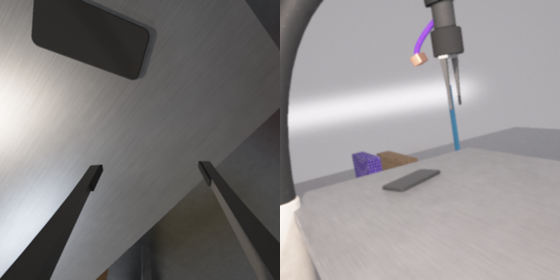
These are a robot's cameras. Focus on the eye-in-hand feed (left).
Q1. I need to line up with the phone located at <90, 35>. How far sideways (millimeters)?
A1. About 76 millimeters left, I think.

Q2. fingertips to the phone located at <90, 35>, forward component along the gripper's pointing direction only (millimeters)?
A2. Looks like 147 millimeters.

